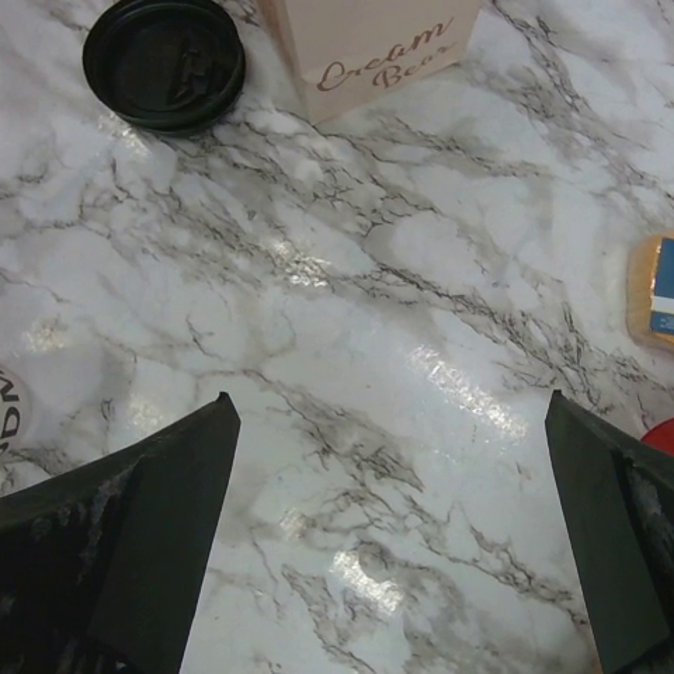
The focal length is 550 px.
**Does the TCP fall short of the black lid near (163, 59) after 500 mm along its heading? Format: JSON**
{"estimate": false}

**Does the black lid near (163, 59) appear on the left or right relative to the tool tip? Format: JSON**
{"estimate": "left"}

